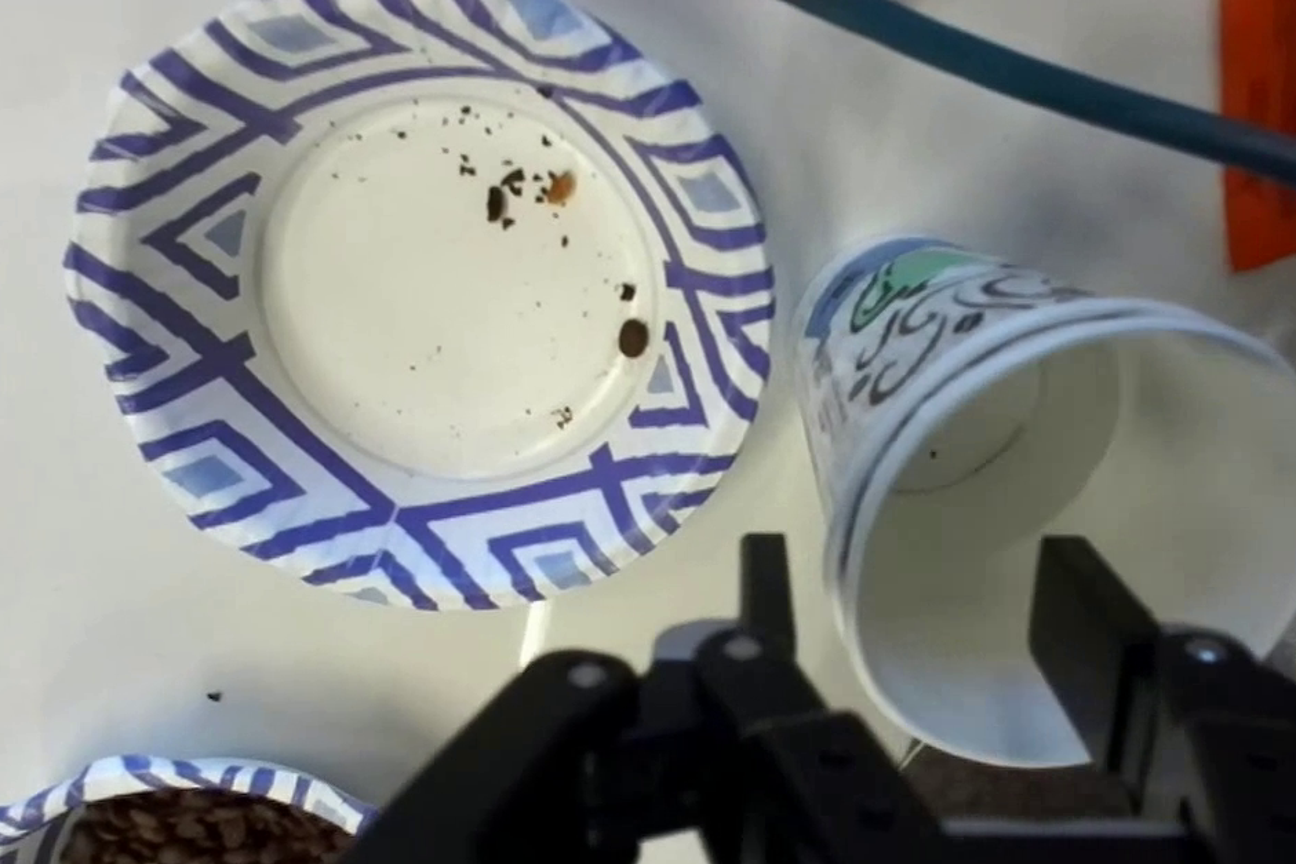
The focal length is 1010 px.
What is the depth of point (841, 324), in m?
0.22
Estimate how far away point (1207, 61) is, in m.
0.26
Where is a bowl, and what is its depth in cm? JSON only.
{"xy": [430, 302], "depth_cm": 25.9}
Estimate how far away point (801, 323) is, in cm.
26.8
